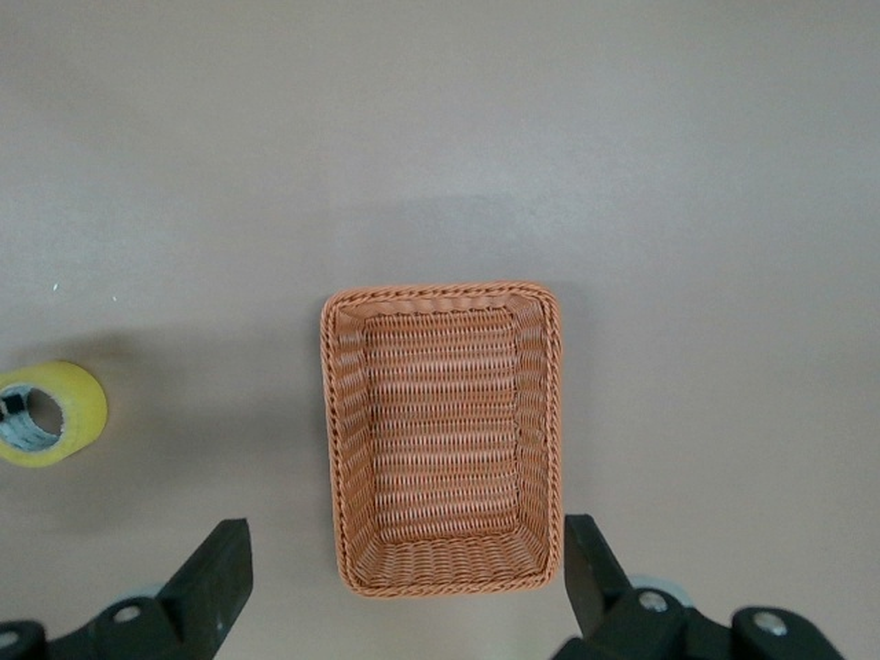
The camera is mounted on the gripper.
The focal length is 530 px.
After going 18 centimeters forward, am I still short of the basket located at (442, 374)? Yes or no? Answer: yes
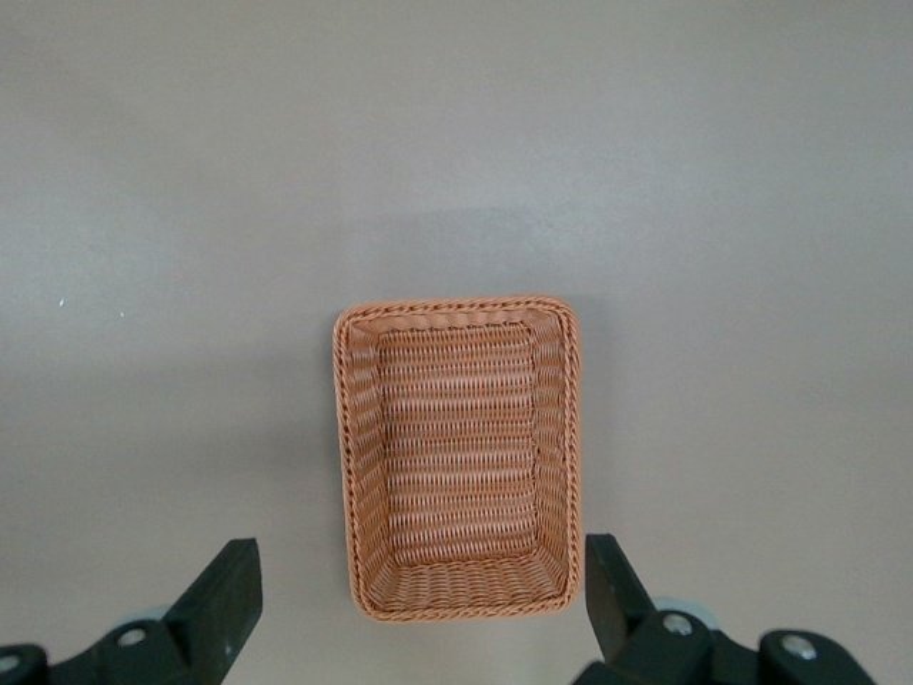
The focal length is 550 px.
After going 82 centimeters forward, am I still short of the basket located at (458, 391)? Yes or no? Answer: no
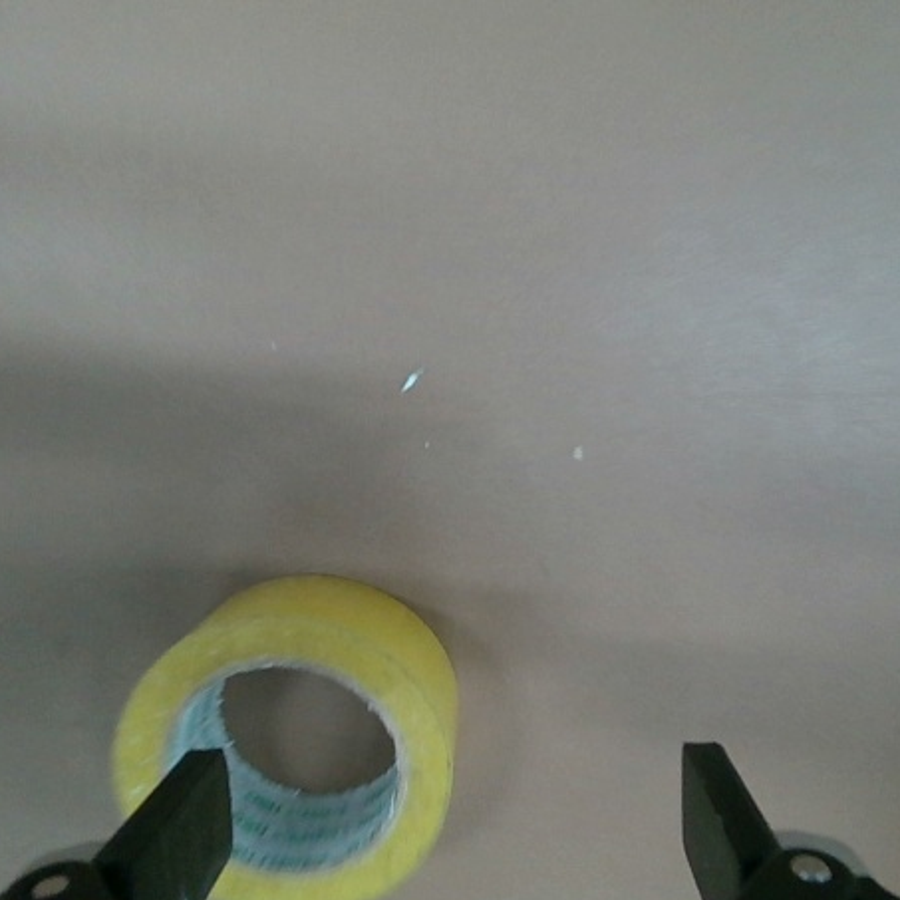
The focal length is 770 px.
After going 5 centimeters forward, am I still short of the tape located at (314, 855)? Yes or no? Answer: yes
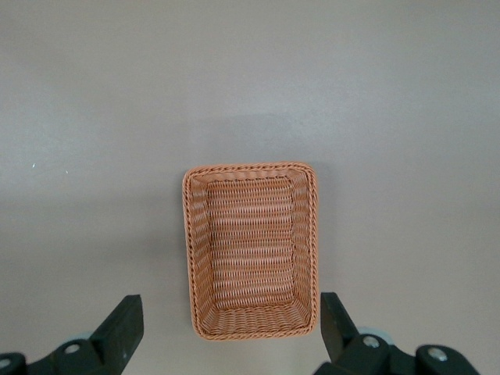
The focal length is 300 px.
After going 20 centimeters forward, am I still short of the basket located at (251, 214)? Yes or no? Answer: yes
